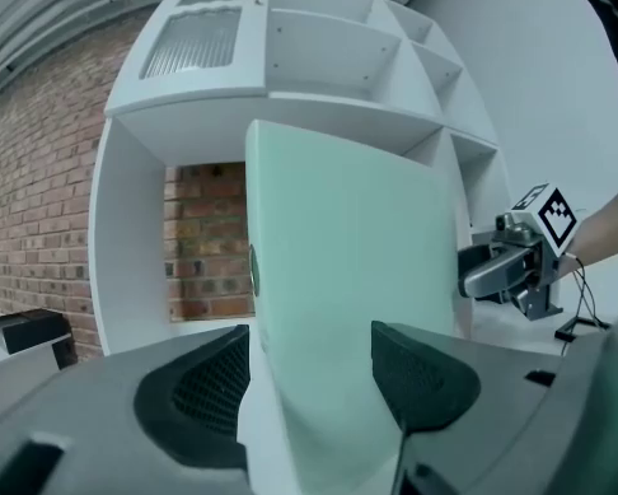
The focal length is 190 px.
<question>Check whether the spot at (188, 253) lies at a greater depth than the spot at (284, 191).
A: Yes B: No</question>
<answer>A</answer>
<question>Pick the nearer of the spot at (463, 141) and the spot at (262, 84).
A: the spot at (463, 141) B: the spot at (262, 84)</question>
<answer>B</answer>
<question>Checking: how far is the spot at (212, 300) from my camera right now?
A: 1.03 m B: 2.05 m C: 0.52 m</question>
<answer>C</answer>
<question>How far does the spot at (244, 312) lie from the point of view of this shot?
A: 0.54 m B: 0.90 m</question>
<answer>A</answer>
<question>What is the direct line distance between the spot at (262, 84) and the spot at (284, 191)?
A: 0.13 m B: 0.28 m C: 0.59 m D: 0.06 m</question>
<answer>B</answer>
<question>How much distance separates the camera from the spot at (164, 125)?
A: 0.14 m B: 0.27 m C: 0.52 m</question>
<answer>B</answer>
